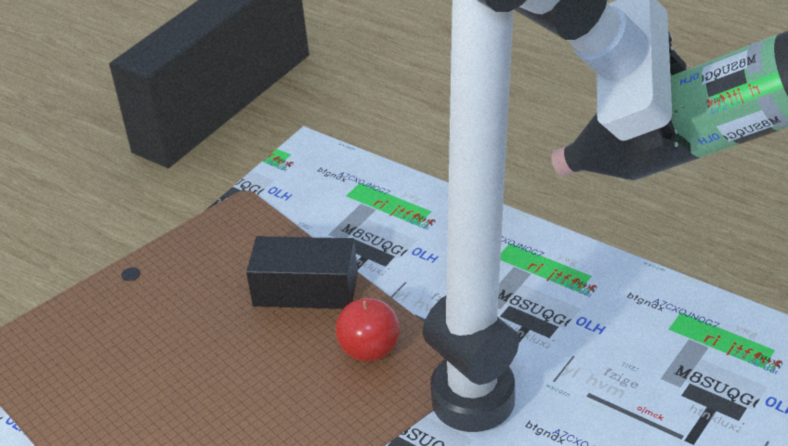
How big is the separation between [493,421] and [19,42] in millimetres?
2512

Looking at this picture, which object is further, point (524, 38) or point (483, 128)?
point (524, 38)

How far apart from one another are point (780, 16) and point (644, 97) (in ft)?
7.485

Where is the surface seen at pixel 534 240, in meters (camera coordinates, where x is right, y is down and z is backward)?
(0.164, 0.020, -1.545)

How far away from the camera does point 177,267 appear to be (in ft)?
5.078

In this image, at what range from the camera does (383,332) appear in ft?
4.521

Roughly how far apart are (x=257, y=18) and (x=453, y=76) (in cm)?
207.7

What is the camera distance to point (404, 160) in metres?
3.004

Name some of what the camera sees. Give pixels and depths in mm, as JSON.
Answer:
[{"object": "box", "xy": [302, 272], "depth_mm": 1446}]

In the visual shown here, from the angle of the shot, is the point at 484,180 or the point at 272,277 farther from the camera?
the point at 272,277

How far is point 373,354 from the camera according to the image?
138.4 cm

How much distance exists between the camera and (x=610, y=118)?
123.5cm

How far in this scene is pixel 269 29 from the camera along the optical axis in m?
3.165

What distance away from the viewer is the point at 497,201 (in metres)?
1.172

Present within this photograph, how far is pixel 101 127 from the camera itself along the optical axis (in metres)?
3.176

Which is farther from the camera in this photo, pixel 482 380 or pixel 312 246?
pixel 312 246

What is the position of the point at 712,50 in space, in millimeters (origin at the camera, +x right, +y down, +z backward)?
(778, -422, -3246)

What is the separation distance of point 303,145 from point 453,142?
0.596 metres
